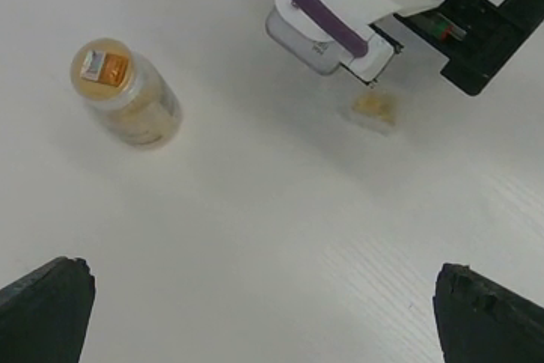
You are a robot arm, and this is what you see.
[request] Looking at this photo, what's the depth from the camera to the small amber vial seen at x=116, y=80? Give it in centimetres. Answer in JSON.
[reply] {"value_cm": 34.2}
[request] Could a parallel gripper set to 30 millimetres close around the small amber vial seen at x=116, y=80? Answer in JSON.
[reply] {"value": false}
